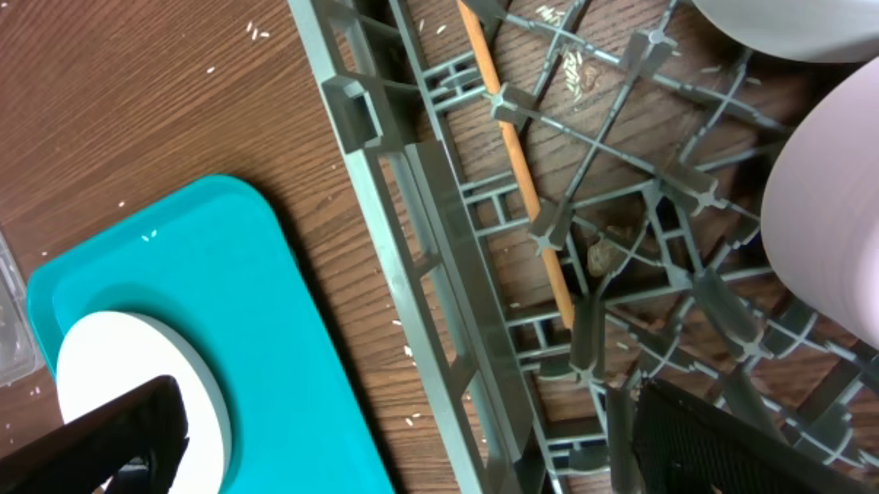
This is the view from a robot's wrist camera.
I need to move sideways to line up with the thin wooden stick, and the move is three centimetres right.
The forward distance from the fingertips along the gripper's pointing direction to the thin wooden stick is eighteen centimetres.
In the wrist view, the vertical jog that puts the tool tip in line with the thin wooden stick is seven centimetres up.
